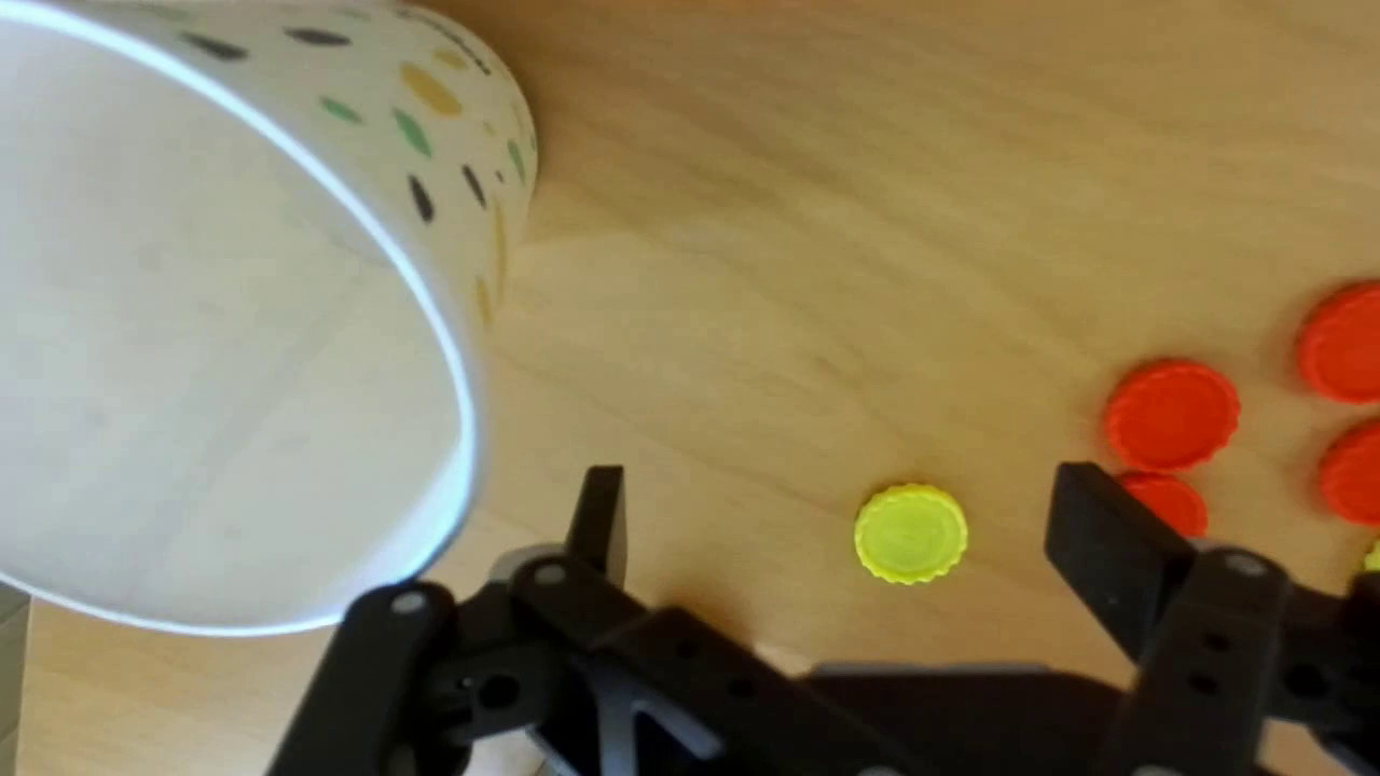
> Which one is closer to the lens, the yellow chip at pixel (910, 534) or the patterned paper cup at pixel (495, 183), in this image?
The patterned paper cup
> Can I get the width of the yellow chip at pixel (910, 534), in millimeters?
32 millimeters
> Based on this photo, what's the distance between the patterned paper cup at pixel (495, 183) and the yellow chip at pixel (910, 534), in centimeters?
15.1 centimeters
